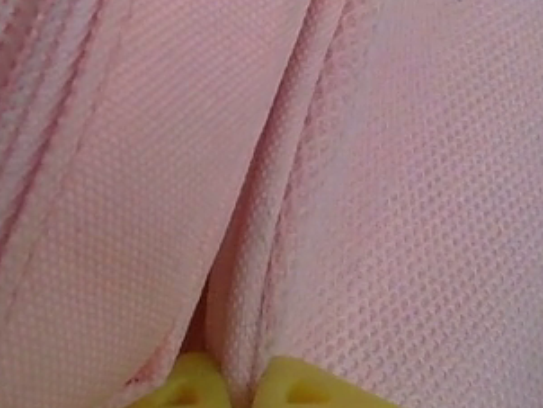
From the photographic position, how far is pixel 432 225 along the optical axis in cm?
11.6

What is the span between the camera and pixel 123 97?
0.072 metres

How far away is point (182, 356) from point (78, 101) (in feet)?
0.120

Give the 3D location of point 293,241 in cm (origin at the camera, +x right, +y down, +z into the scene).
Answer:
(0.3, 0.5, 9.3)

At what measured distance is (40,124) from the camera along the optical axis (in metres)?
0.065

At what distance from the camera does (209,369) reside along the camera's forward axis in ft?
0.285

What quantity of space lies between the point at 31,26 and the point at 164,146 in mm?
20

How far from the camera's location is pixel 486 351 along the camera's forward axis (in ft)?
0.402

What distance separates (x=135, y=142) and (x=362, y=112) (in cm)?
4.3

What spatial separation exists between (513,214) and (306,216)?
0.175 ft

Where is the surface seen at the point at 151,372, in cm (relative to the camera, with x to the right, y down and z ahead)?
(-1.4, 1.9, 8.1)

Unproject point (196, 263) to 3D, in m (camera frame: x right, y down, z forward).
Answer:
(-0.009, 0.007, 0.085)

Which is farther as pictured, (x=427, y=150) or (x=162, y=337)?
(x=427, y=150)

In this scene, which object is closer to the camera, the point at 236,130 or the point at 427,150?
the point at 236,130

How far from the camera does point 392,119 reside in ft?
0.367

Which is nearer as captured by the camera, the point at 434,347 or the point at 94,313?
the point at 94,313

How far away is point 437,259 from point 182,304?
0.159ft

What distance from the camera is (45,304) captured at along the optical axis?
6.7cm

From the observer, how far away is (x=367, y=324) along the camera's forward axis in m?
0.103

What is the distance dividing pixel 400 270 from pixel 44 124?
0.205 feet

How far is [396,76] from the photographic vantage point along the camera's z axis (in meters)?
0.113
